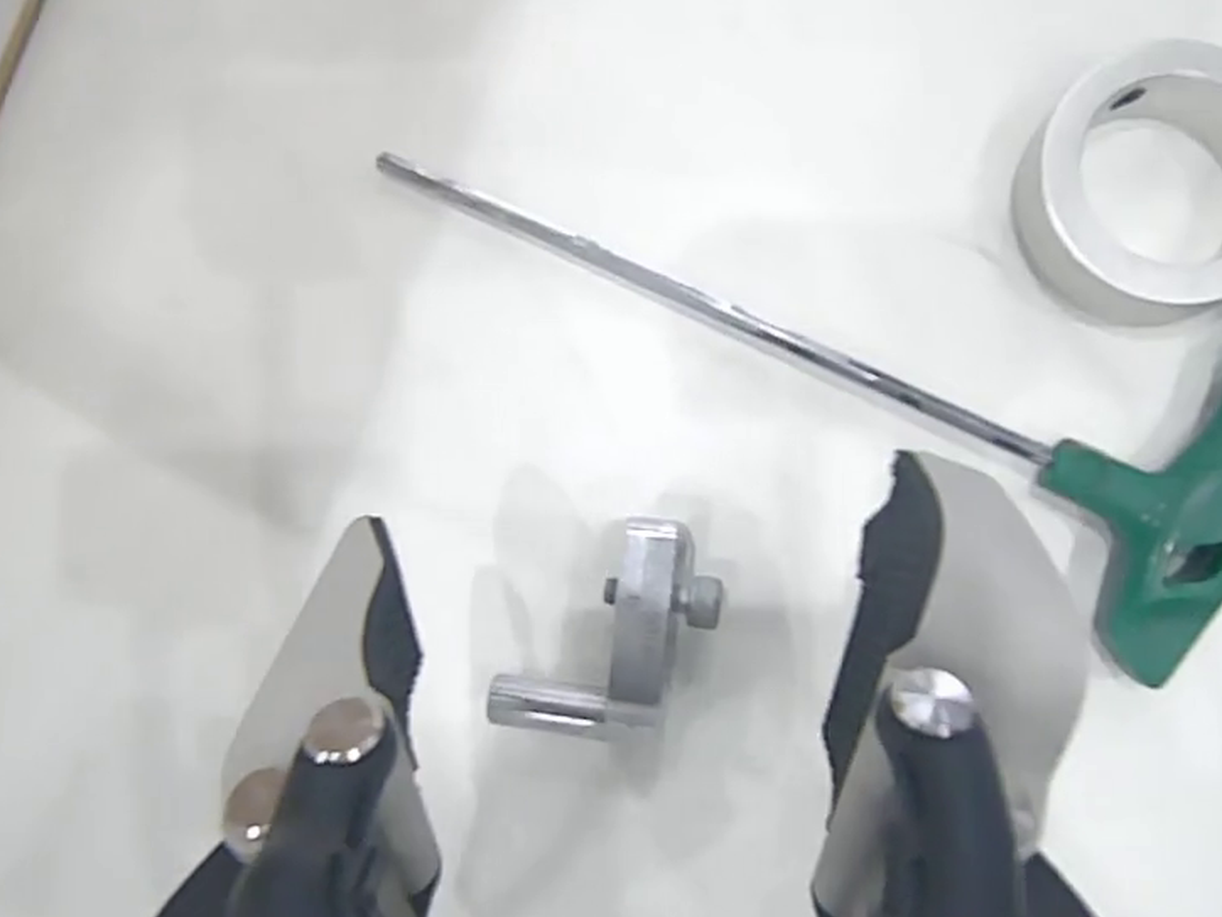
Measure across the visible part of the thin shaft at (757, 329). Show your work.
Real span ≈ 15.3 cm
Edge pixels: (376, 161), (1051, 459)
Apparent span = √((1051 - 376)² + (459 - 161)²) = 738 px
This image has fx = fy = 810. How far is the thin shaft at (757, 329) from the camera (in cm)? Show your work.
Depth = focal length · real span / apparent span = 810 · 15.3 / 738 = 16.8 cm
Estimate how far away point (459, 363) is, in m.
0.171
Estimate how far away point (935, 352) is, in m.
0.157
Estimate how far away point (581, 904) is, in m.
0.164
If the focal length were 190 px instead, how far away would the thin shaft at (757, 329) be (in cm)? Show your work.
Depth = focal length · real span / apparent span = 190 · 15.3 / 738 = 3.9 cm
